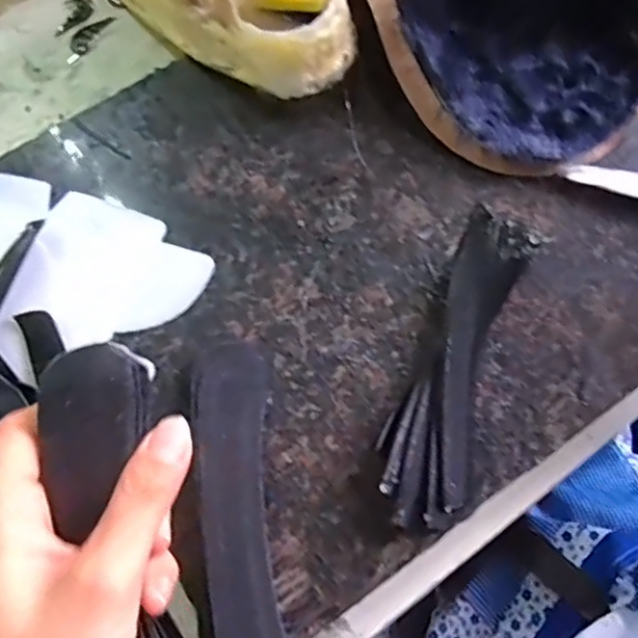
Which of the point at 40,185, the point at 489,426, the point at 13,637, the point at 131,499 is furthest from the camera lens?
the point at 40,185

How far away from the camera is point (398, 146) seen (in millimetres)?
407

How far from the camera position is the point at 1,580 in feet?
0.67

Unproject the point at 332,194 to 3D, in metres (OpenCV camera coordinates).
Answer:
(0.009, -0.082, 0.400)

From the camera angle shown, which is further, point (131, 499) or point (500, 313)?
point (500, 313)

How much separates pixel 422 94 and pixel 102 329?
249 mm

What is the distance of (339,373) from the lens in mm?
370

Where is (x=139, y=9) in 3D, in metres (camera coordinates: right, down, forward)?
(-0.132, -0.228, 0.446)

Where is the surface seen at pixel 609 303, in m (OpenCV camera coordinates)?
(0.176, -0.010, 0.370)

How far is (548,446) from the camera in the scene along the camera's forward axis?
1.157 ft

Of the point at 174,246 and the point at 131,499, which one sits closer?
the point at 131,499

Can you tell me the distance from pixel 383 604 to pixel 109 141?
1.104 ft

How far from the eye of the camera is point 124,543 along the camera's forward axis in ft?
0.70

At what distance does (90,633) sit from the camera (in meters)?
0.20

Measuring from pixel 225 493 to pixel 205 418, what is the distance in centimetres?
4.1

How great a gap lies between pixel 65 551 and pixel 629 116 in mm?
393

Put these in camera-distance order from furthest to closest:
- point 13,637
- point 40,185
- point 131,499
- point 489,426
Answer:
point 40,185
point 489,426
point 131,499
point 13,637

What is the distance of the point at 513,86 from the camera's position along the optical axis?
1.278 feet

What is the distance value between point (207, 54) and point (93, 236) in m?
0.14

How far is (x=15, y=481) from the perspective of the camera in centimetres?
22.9

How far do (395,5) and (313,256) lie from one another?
6.72 inches

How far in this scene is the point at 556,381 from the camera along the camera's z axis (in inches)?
14.29
